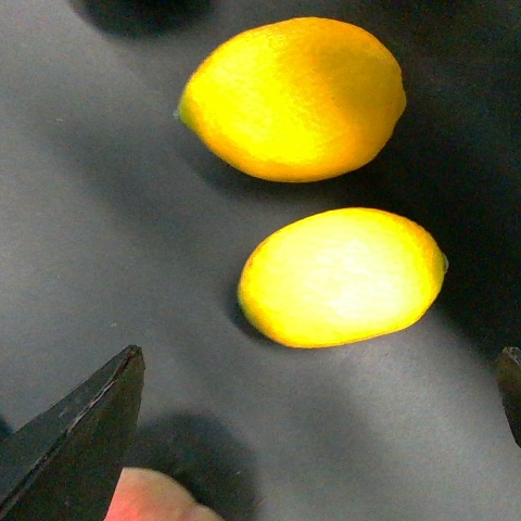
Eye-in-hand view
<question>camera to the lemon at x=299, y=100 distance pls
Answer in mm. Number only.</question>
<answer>152</answer>
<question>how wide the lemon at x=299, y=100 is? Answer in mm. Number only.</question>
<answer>72</answer>
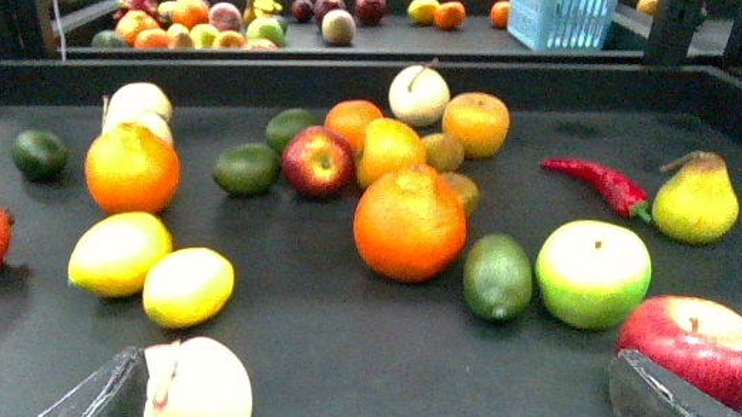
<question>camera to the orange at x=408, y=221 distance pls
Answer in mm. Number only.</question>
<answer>498</answer>
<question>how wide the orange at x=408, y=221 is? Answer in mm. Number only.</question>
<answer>105</answer>
